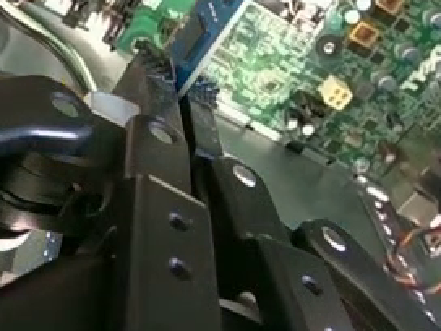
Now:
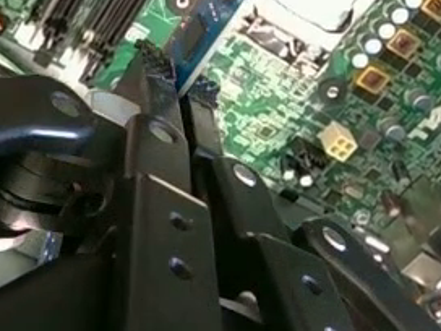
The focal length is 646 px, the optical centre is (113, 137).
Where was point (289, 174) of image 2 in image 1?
[292, 124]
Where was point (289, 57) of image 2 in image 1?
[289, 16]
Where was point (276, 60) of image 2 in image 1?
[277, 20]
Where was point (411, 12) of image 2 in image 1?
out of view
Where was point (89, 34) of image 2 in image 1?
out of view
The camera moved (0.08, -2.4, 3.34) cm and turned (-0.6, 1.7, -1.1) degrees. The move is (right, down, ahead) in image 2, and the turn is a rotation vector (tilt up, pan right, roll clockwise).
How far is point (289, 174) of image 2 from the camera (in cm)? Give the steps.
Same point in image 1: (292, 124)
Lens distortion: small
Without the rotation = (292, 124) rotated by (0.6, -1.7, 1.1) degrees = (272, 121)
Shift in y = 121 − 174 = -53 px
Pixels from centre = 121 − 137 = -16 px
Depth = (focal length × move down − pixels from centre × move ahead) / shift = (646 × (-2.4) − (-16) × 3.34) / (-53) = (-1550.4 − (-53.44)) / (-53) = -1496.96 / (-53) = 28.2 cm
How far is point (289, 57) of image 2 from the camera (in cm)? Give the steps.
Same point in image 1: (289, 16)
Lens distortion: small
Without the rotation = (289, 16) rotated by (0.6, -1.7, 1.1) degrees = (271, 13)
Shift in y = 13 − 57 = -44 px
Pixels from centre = 13 − 137 = -124 px
Depth = (focal length × move down − pixels from centre × move ahead) / shift = (646 × (-2.4) − (-124) × 3.34) / (-44) = (-1550.4 − (-414.16)) / (-44) = -1136.24 / (-44) = 25.8 cm
